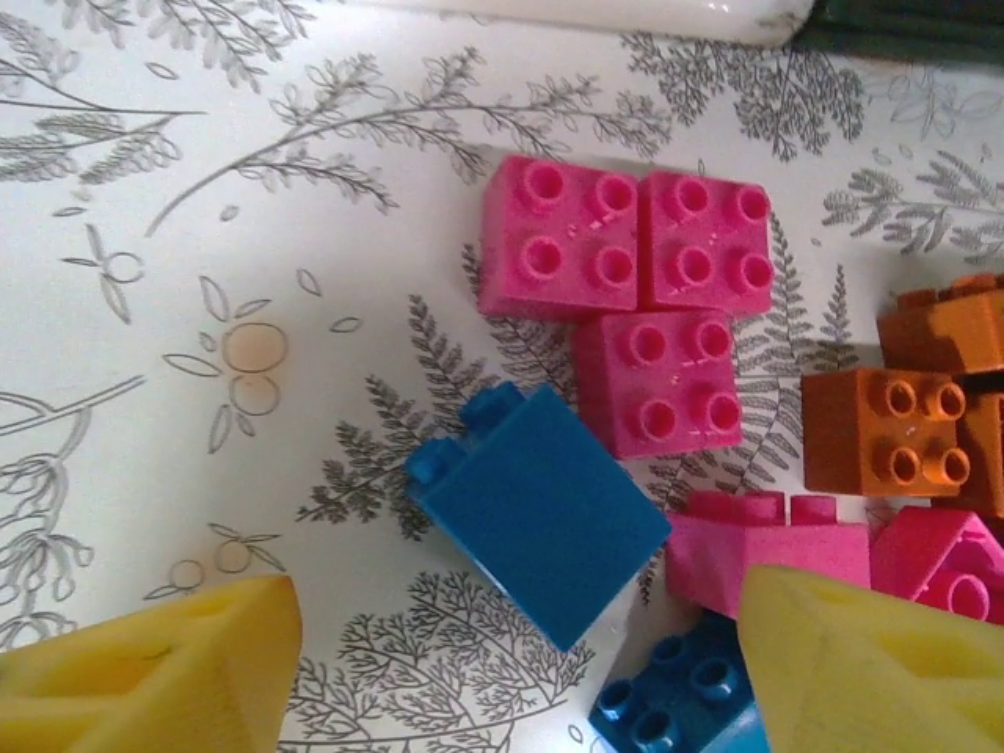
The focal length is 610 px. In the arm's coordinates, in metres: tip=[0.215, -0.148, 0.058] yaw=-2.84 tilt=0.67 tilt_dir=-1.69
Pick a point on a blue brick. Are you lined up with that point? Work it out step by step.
Blue brick: at (534, 510)
Spot straight below the gripper: (493, 584)
Gap right in the image ≈ 0.007 m
Gap up in the image ≈ 0.012 m
Image right, in the arm's axes = (cos(yaw), sin(yaw)) = (cos(-2.84), sin(-2.84)) = (-0.955, -0.297)
Image up, in the arm's axes = (-sin(yaw), cos(yaw)) = (0.297, -0.955)
Move = gap right × image right + gap up × image up = 0.007 × (-0.955, -0.297) + 0.012 × (0.297, -0.955) = (-0.003, -0.014) m
Target = tip + move = (0.215, -0.148) + (-0.003, -0.014) = (0.212, -0.162) m
Distance to move = √((-0.003)² + (-0.014)²) = 0.014 m
Lined up (within 0.02 m)? 0.014 < 0.02, so yes
